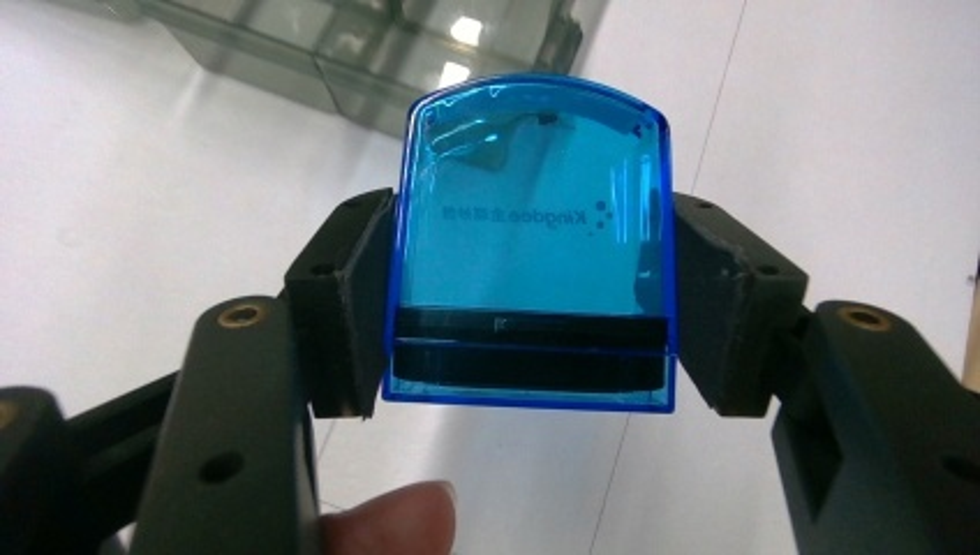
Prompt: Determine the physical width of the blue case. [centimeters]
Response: 4.6

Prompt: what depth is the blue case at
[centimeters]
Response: 8.0

